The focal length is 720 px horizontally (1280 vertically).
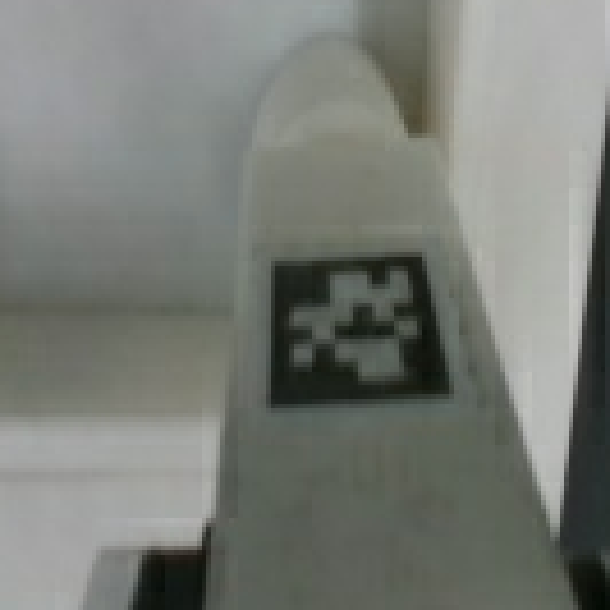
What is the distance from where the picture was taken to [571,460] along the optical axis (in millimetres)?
175

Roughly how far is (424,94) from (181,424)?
6.1 cm

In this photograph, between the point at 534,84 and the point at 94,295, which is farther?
the point at 94,295

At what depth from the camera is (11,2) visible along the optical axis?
14.1 centimetres

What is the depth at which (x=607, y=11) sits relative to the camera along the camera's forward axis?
0.119m

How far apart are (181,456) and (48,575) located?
2.9cm

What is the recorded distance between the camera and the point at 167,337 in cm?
15.2

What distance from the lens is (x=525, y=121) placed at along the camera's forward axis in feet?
0.406

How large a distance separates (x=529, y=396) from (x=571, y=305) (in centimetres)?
1.3

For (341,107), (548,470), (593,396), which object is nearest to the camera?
(341,107)

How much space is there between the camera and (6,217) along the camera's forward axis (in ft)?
0.495

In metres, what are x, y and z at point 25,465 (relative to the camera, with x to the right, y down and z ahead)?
(-0.051, 0.016, 0.136)

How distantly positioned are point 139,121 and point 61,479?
0.042 metres

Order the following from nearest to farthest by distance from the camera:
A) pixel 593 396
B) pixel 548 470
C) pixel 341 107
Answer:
pixel 341 107
pixel 548 470
pixel 593 396

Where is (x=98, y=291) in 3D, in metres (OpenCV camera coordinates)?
(-0.044, -0.002, 0.156)

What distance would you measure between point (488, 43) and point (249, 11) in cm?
4.8

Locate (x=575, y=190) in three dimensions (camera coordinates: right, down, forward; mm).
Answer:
(48, -11, 127)

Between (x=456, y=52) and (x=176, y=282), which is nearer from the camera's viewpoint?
(x=456, y=52)

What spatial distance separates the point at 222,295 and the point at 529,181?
0.066m

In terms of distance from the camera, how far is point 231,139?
0.489 feet

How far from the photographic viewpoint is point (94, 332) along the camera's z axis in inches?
5.96

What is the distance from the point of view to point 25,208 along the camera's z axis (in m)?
0.151

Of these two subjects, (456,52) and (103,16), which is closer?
(456,52)
